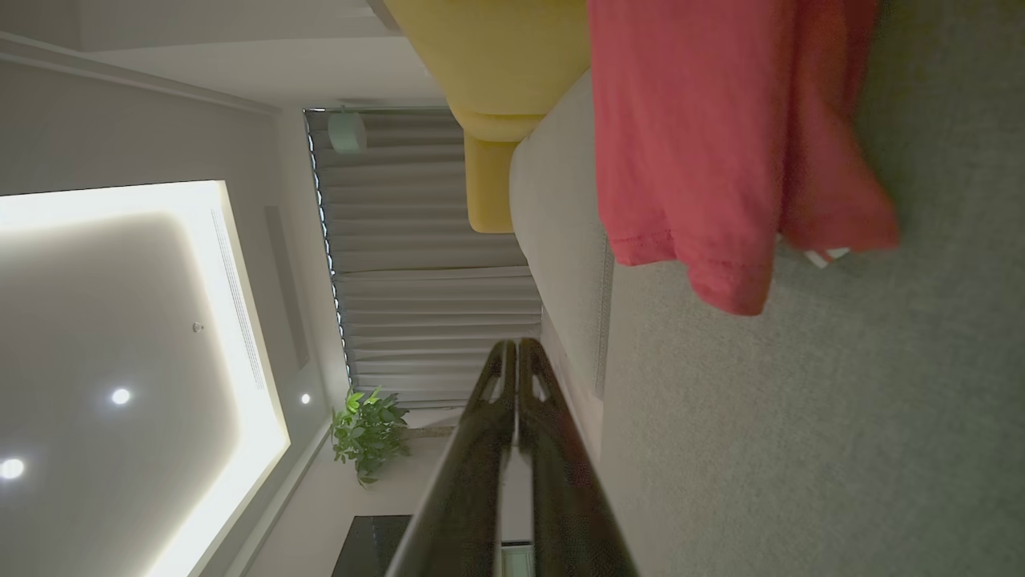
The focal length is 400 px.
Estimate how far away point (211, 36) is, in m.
1.481
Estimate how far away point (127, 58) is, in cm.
159.6
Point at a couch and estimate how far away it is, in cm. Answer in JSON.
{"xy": [813, 433], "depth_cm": 14.1}
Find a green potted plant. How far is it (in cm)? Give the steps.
Pixel: (368, 425)
Opposite edges: (335, 460), (398, 407)
Size in pixels = √((398 − 335)² + (460 − 407)²) = 82 px
True size ≈ 71.4 cm
Distance = focal length × true size / size in pixels = 400 × 71.4 / 82 = 348.3 cm
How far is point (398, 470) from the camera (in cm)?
348.4
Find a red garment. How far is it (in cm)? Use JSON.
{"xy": [727, 77], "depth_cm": 12.1}
